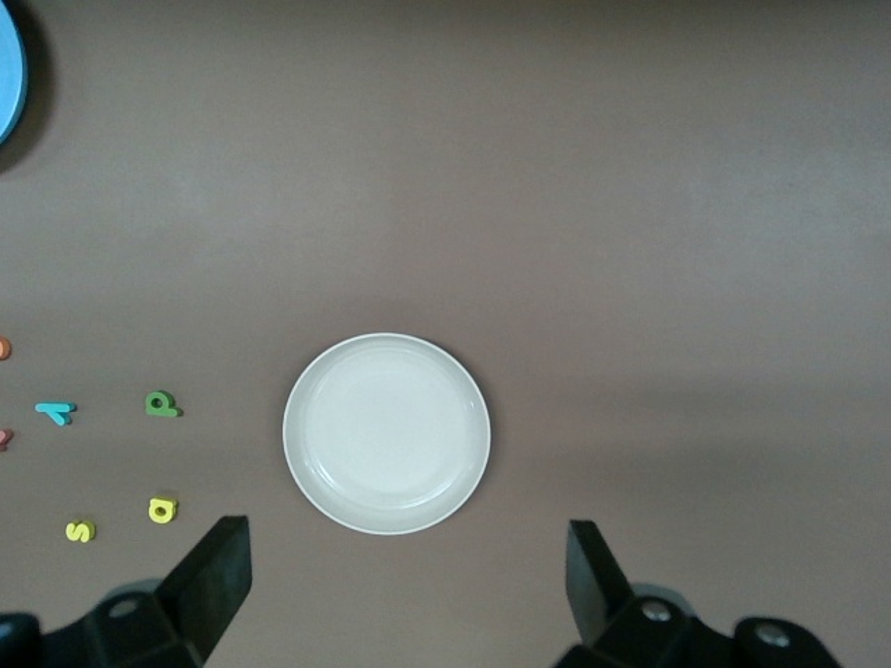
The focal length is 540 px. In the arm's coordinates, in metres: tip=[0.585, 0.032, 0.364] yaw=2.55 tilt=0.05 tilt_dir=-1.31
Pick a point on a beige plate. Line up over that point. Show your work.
Beige plate: pixel (387, 434)
Going straight down, the gripper lands at: (447, 368)
Offset right in the image ~ -0.061 m
Offset up in the image ~ -0.067 m
Image right, in the arm's axes = (cos(yaw), sin(yaw)) = (cos(2.55), sin(2.55)) = (-0.830, 0.558)
Image up, in the arm's axes = (-sin(yaw), cos(yaw)) = (-0.558, -0.830)
Move = offset right * image right + offset up * image up = -0.061 * (-0.830, 0.558) + (-0.067) * (-0.558, -0.830) = (0.088, 0.022) m
New position = tip + move = (0.585, 0.032) + (0.088, 0.022) = (0.673, 0.054) m
Length of the move = sqrt(0.088**2 + 0.022**2) = 0.091 m
Lined up before moving (within 0.02 m)? 0.091 >= 0.02, so no
